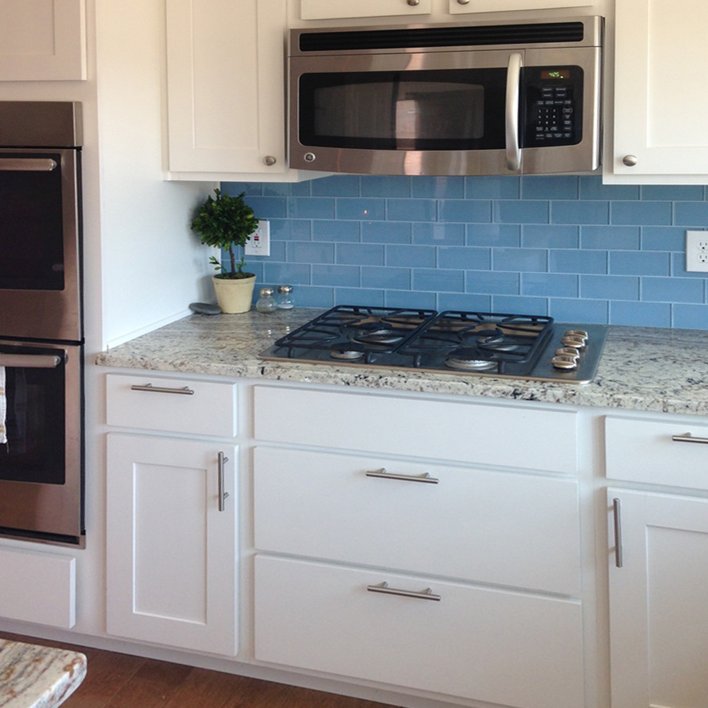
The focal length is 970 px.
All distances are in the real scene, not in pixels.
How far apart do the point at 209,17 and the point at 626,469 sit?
159 centimetres

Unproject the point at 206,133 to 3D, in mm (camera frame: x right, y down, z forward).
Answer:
(-405, -604, 2646)

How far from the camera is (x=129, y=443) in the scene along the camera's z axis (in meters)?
2.46

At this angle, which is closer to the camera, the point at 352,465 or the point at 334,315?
the point at 352,465

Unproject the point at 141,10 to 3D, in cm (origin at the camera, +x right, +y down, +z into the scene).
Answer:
(-56, -90, 255)

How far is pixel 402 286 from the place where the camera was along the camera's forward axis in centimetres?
288

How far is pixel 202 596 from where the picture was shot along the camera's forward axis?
2480 mm

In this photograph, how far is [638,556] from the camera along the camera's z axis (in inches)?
82.6

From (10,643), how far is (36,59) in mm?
1775

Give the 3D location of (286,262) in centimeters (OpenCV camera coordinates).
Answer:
(-21, -28, 299)

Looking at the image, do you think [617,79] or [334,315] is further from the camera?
[334,315]

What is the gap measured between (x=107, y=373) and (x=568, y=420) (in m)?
1.15

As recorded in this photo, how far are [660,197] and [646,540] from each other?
0.99m

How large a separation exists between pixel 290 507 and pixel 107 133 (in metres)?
1.04

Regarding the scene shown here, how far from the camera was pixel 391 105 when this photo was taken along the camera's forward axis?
2434 mm

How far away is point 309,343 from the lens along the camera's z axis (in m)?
2.47

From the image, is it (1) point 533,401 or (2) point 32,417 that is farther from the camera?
(2) point 32,417

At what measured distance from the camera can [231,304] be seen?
2898 millimetres

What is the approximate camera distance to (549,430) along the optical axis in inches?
83.7

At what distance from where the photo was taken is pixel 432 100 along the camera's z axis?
240 centimetres

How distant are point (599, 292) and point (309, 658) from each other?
1257 millimetres
